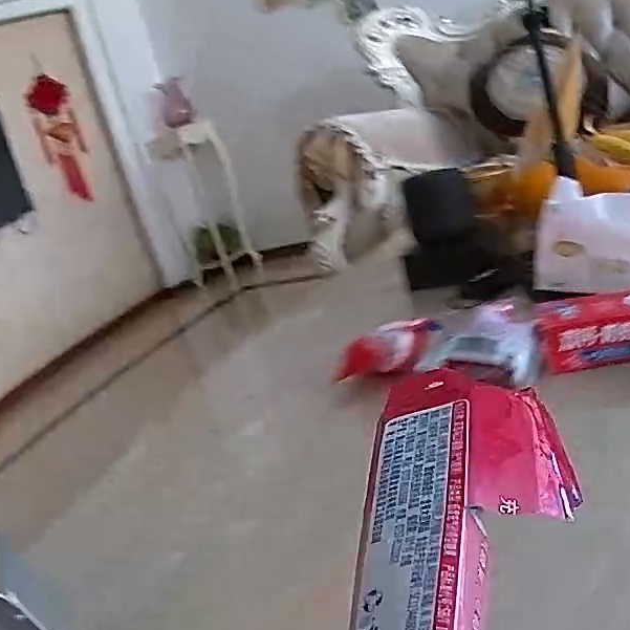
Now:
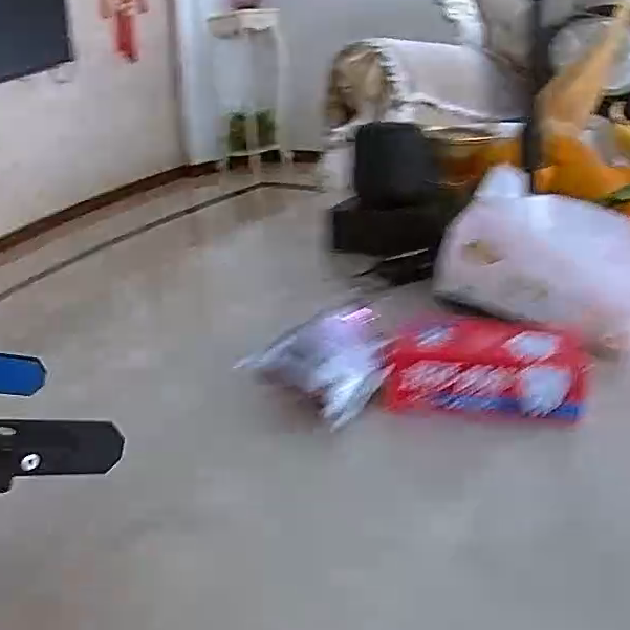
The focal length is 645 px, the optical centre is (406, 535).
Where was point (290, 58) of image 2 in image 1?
[234, 164]
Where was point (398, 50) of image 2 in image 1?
[353, 125]
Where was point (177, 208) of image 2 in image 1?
[167, 331]
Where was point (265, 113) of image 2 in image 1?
[226, 222]
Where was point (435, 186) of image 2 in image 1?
[475, 220]
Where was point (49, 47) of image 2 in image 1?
[1, 205]
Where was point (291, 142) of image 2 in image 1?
[257, 243]
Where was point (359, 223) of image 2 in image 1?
[428, 263]
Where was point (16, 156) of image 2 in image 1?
[1, 313]
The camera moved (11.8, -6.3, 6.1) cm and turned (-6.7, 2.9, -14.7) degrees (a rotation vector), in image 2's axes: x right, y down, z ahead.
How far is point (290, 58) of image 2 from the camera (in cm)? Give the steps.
Match in image 1: (234, 164)
Lens distortion: too large to triangulate
Depth: about 267.4 cm
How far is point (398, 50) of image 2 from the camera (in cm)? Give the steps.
Match in image 1: (353, 125)
Lens distortion: too large to triangulate
Depth: about 126.1 cm
